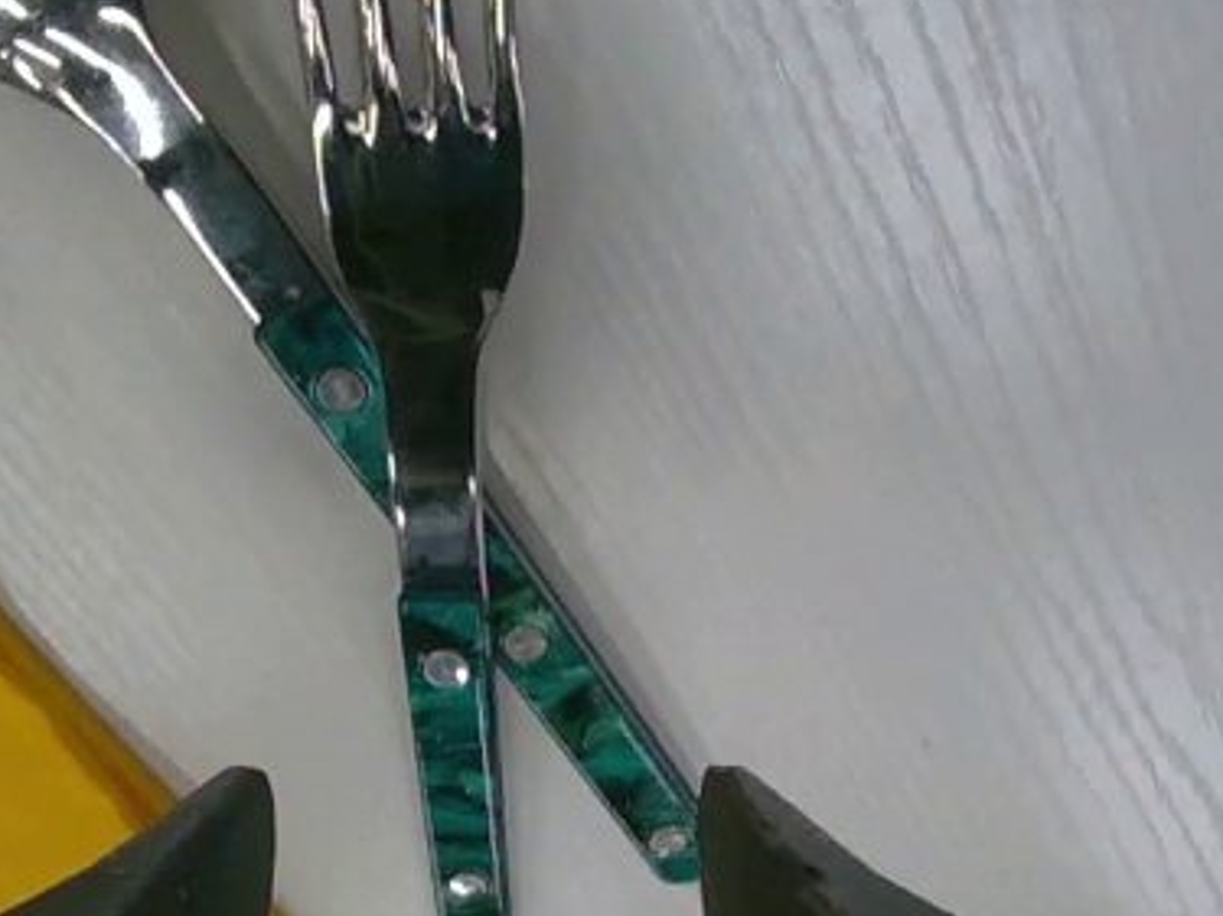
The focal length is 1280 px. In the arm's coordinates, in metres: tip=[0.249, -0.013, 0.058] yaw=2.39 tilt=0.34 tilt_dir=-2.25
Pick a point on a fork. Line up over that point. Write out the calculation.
Fork: at (419, 180)
Going straight down, the gripper lands at: (492, 637)
Offset right in the picture ≈ -0.009 m
Offset up in the picture ≈ 0.062 m
Picture right, in the arm's axes = (cos(yaw), sin(yaw)) = (cos(2.39), sin(2.39)) = (-0.731, 0.683)
Picture up, in the arm's axes = (-sin(yaw), cos(yaw)) = (-0.683, -0.731)
Move = offset right × picture right + offset up × picture up = -0.009 × (-0.731, 0.683) + 0.062 × (-0.683, -0.731) = (-0.036, -0.051) m
New position = tip + move = (0.249, -0.013) + (-0.036, -0.051) = (0.213, -0.064) m
Distance to move = √((-0.036)² + (-0.051)²) = 0.062 m
Already lined up (within 0.02 m)? 0.062 ≥ 0.02, so no
